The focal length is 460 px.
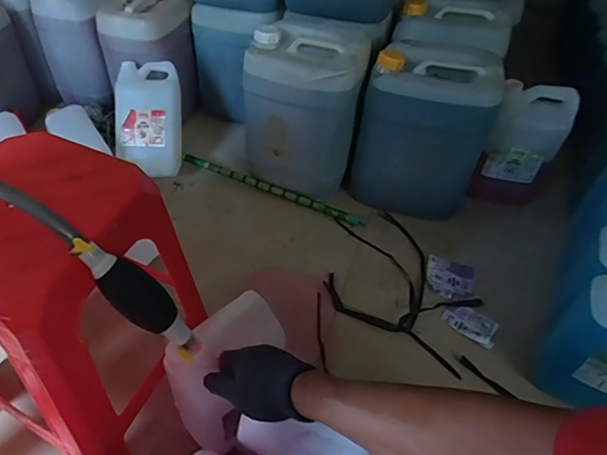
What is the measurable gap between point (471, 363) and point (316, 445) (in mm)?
518

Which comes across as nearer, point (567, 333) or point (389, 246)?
point (567, 333)

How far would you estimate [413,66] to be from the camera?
1.118 m

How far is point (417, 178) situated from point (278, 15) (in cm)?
58.4

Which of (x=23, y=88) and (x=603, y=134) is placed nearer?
(x=603, y=134)

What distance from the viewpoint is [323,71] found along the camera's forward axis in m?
1.005

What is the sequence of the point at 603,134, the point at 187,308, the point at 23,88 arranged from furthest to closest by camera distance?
the point at 23,88
the point at 603,134
the point at 187,308

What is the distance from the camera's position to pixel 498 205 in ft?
4.350

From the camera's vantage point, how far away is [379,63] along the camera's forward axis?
1.100 metres

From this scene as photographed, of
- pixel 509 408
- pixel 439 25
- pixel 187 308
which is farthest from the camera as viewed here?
pixel 439 25

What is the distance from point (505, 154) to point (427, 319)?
463 mm

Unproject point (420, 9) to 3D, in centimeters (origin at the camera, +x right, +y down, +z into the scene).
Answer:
(30.8, -59.0, 127.6)

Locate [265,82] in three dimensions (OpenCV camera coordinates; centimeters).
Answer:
(-9.0, -33.3, 104.6)

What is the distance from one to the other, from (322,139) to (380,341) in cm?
48.2

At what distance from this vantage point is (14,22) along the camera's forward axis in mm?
1327

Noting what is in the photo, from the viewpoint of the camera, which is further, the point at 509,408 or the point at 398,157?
the point at 398,157

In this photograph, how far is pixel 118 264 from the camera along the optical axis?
1.816 ft

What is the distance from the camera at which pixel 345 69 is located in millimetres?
1031

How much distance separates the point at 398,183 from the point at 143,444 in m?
0.849

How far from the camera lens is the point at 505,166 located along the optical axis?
1.253 metres

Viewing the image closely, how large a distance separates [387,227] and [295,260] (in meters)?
0.264

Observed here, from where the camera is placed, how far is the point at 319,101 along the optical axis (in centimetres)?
105.1

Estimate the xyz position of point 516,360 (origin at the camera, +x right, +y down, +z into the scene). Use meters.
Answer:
(0.430, 0.272, 1.061)
